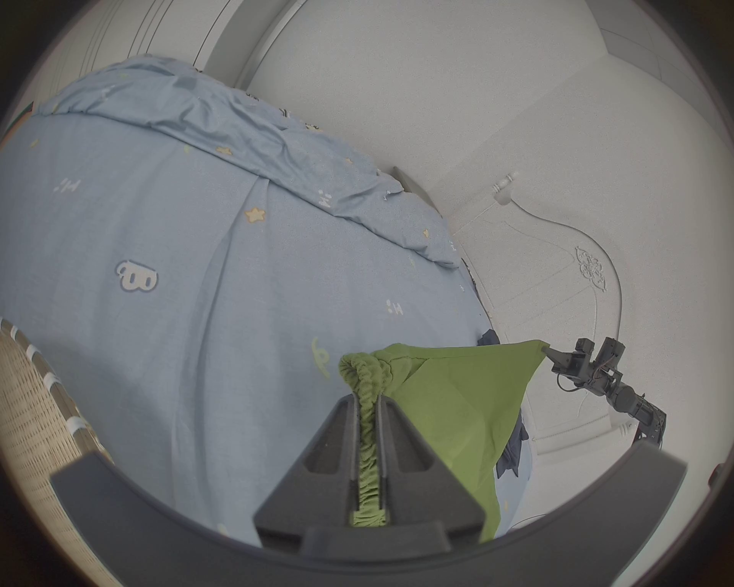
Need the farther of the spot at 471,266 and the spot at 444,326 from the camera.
spot at 471,266
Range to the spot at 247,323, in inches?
7.8
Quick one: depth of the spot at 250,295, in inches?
8.5
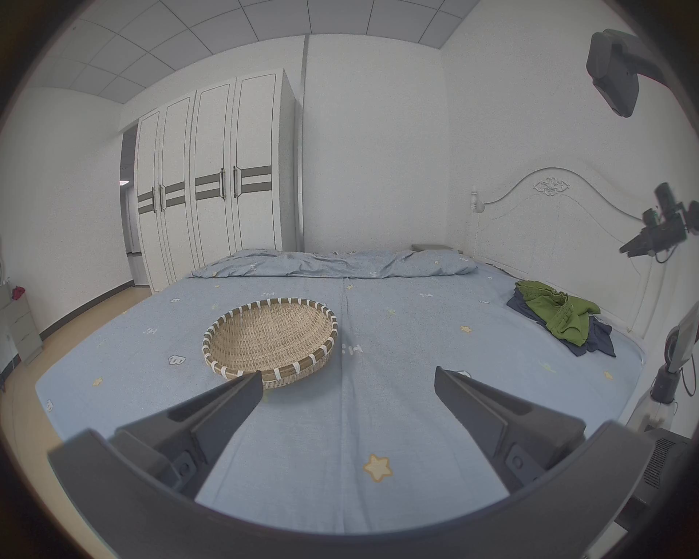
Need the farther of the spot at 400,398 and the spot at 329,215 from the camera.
spot at 329,215
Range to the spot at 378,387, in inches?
12.1
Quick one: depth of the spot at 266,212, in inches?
50.8
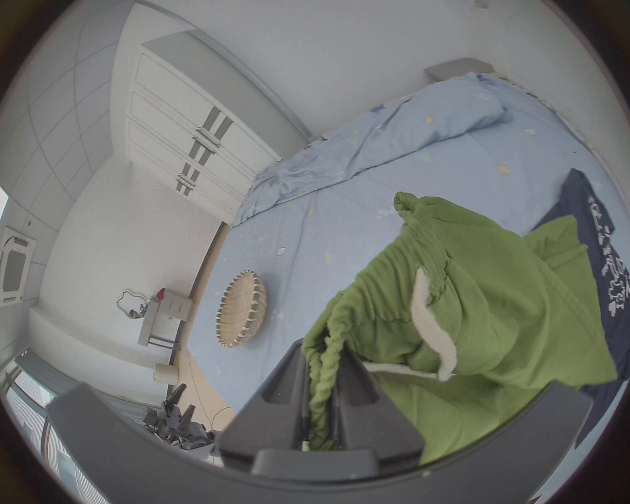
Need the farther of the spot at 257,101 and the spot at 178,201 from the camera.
spot at 178,201
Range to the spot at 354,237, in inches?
17.8
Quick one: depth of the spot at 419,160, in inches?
16.6
